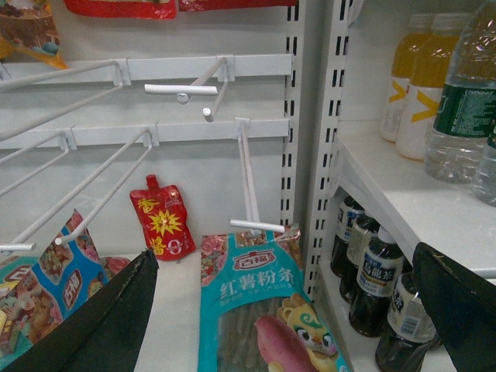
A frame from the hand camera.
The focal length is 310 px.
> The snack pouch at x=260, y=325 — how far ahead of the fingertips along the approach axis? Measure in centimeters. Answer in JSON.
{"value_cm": 20.9}
